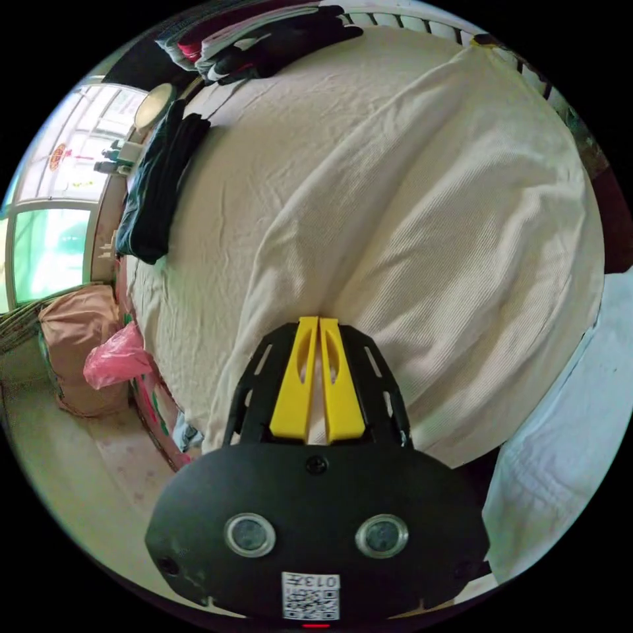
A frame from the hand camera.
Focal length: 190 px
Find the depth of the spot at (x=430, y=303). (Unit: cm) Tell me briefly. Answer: About 13.3 centimeters from the camera.
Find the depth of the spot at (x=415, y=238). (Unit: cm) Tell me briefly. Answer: About 12.7 centimeters from the camera.
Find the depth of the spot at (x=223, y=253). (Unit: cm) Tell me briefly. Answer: About 22.2 centimeters from the camera.
